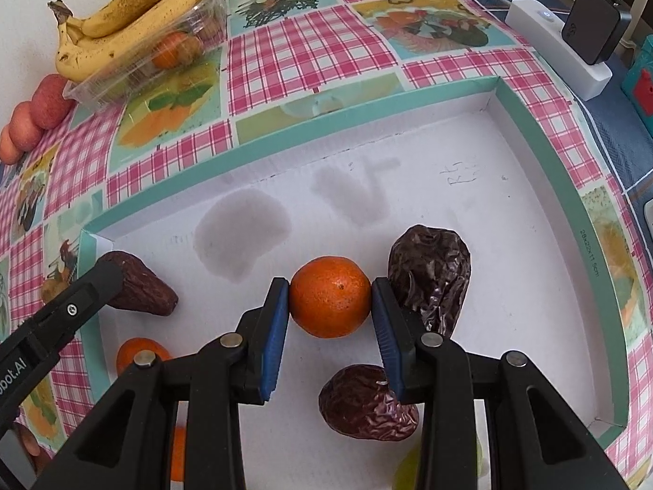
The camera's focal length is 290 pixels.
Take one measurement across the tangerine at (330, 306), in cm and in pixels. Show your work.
Real size ~ 3.5 cm
Opposite edges: (330, 256), (330, 338)
Apparent size = 338 - 256 = 82 px
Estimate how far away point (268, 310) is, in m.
0.10
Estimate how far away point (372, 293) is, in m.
0.12
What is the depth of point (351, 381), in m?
0.10
